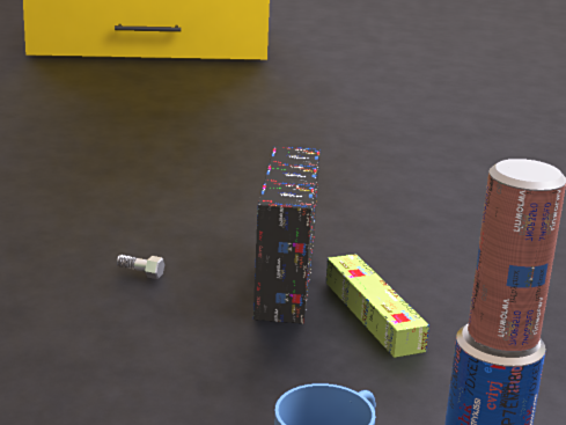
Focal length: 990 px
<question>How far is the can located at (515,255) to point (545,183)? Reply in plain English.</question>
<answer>Roughly 5 cm in a straight line.</answer>
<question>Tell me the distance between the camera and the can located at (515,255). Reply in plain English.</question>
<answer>Somewhere near 68 cm.</answer>
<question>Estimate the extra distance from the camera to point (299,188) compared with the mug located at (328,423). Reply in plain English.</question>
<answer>25 cm more distance.</answer>
